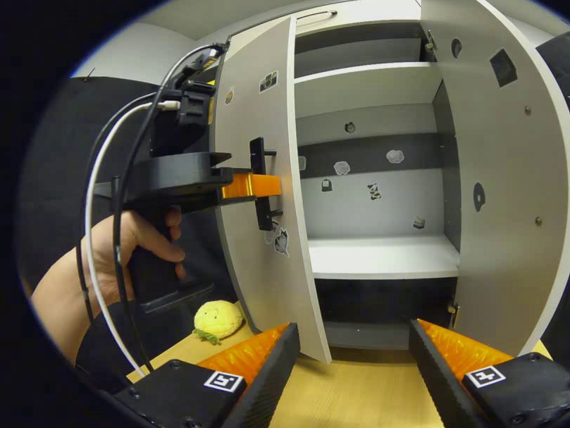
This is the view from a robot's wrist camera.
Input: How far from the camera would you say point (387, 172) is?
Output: Close to 60 cm.
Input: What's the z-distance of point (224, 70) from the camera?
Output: Looks like 45 cm.
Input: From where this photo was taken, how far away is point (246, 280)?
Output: Roughly 51 cm from the viewpoint.
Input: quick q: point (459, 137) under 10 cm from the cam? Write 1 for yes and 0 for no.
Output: 0
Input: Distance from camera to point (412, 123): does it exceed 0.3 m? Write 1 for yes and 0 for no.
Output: 1
